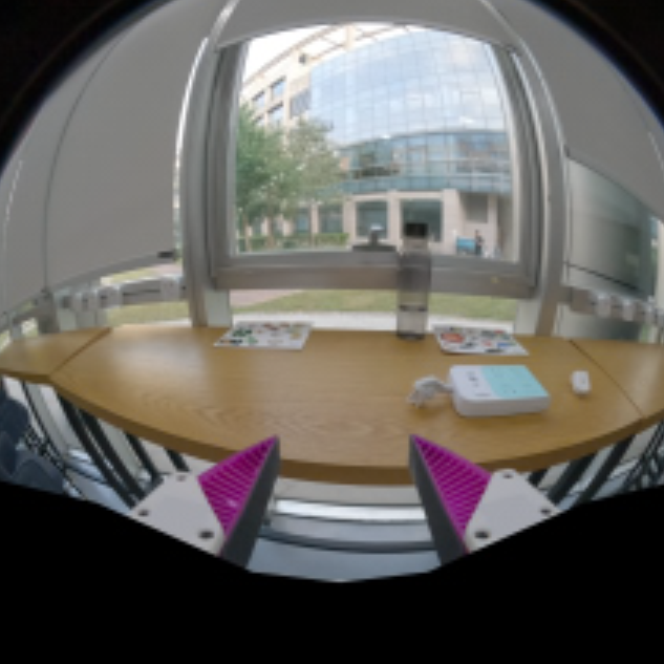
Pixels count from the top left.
**Could you estimate how far point (464, 360) is from the camera (m)? A rough figure will do.**
0.49 meters

**From where this photo was taken, how far away is point (281, 102) (m)? A rough figure will do.**
0.56 meters

**Tell me the distance between the camera and point (193, 168). In m, please. A rough figure will do.**
0.57 meters

**Which is farther out, point (416, 394) or point (372, 275)?**
point (372, 275)

**Nearer to camera: point (300, 225), or point (118, 426)?**
point (118, 426)

